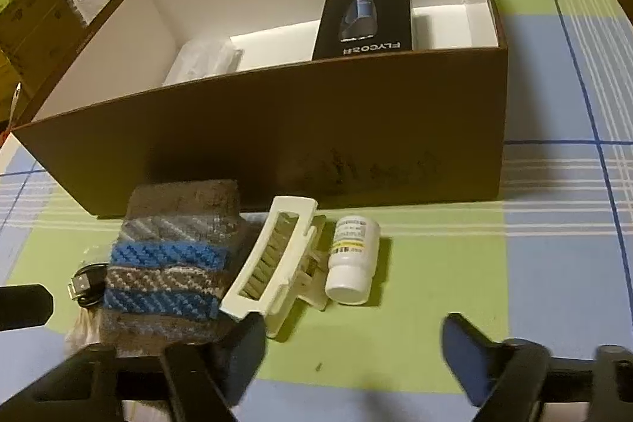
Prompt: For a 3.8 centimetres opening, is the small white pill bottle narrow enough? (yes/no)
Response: Yes.

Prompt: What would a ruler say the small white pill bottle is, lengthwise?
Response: About 5.1 centimetres.

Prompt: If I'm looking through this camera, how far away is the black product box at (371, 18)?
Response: About 33.5 centimetres.

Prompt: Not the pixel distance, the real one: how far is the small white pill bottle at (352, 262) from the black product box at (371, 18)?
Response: About 21.0 centimetres.

